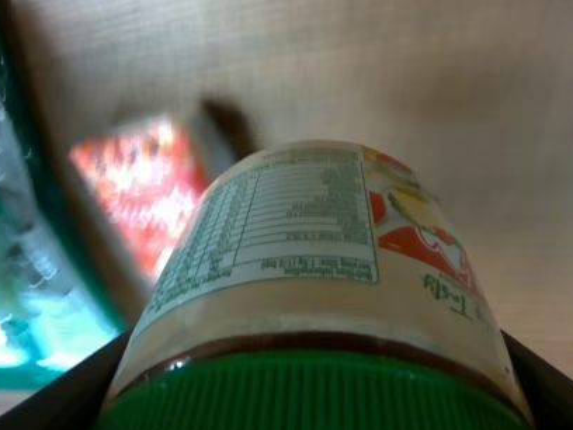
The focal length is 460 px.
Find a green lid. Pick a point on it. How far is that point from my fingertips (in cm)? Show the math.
Where the fingertips would meet: at (314, 350), depth ≈ 9.5 cm
Green lid: at (268, 394), depth ≈ 5.3 cm
Forward = object depth - fingertip depth = 5.3 - 9.5 = -4.2 cm
Right of the fingertips ≈ -0.5 cm
Down from the fingertips ≈ -1.0 cm
Total distance = √(forward² + right² + down²) = √((-4.2)² + (-0.5)² + (-1.0)²) = 4.3 cm
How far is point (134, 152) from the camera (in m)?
0.162
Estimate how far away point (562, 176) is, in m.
0.157
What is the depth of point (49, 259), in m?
0.216
